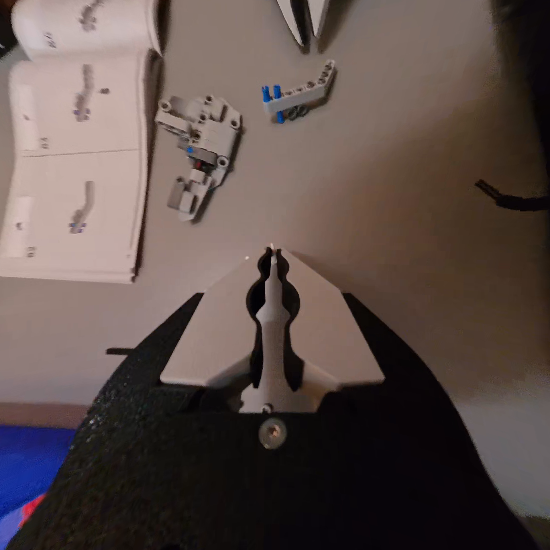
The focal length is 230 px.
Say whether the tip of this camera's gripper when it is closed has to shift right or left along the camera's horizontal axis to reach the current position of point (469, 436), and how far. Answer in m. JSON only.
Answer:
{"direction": "right", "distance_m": 0.045}

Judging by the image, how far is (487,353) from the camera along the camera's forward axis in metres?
0.143

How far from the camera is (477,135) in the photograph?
0.159m

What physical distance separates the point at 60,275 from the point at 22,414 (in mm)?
109

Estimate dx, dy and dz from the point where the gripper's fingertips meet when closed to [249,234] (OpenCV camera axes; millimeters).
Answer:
(-19, -16, 19)

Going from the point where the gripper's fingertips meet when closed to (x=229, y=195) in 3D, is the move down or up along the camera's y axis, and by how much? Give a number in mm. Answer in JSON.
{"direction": "up", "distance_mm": 47}

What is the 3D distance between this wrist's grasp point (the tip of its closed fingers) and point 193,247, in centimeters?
6.7

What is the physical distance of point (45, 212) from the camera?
0.193 m

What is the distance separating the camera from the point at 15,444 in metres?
0.146

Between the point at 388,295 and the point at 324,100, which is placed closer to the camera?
the point at 388,295

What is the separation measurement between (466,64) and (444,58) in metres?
0.016

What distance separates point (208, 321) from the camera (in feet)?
0.273

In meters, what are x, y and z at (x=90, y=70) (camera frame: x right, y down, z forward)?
(-0.149, -0.165, 0.186)

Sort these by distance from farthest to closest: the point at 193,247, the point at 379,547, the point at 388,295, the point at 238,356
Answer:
the point at 193,247 > the point at 388,295 > the point at 238,356 > the point at 379,547

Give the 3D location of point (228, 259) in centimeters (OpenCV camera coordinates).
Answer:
(-3.5, -1.2, 17.2)

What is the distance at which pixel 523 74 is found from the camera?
16.0cm

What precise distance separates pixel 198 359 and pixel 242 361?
14mm

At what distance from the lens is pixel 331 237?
164 millimetres

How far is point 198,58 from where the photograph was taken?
0.640 feet

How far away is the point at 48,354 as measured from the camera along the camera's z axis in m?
0.180

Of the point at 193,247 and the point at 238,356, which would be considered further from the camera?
the point at 193,247

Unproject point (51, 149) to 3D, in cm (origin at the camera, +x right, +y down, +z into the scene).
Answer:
(-19.0, -10.7, 19.6)

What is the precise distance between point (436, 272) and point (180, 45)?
10.82 inches

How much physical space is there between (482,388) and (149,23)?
1.182 ft

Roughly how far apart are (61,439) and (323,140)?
0.906ft

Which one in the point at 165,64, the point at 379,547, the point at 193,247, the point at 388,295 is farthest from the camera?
the point at 165,64

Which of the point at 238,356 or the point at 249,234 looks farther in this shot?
the point at 249,234
